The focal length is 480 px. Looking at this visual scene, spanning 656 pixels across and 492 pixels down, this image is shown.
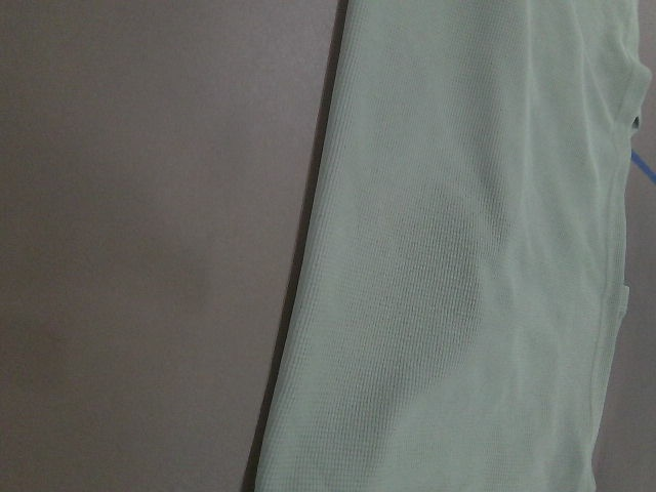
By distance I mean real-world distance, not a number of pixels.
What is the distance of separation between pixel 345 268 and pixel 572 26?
0.280m

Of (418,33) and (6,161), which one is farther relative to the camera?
(418,33)

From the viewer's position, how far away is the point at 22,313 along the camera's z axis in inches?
6.90

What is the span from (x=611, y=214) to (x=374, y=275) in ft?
0.893

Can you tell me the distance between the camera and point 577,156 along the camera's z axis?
1.264ft

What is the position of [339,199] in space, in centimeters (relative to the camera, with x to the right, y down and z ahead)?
(0.6, -2.6, 25.4)

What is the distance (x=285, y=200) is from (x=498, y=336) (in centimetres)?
18.8

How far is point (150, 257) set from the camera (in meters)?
0.202

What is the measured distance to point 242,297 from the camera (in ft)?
0.742

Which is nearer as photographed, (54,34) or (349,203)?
(54,34)

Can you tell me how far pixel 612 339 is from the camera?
0.422 meters

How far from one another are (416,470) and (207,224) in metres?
0.195

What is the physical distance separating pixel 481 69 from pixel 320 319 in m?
0.200

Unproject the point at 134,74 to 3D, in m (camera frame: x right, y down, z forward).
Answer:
(-0.079, -0.072, 0.195)

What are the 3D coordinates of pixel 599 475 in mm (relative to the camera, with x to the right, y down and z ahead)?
(241, 202, 422)

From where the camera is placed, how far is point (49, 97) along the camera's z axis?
0.179m

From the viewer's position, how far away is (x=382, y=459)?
0.272 meters

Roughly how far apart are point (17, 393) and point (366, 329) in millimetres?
162

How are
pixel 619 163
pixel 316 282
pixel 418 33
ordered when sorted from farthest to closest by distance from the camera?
pixel 619 163 → pixel 418 33 → pixel 316 282

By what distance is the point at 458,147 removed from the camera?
306mm

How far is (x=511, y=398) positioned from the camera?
34.5cm

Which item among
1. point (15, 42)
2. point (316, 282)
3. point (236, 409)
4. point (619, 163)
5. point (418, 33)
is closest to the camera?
point (15, 42)
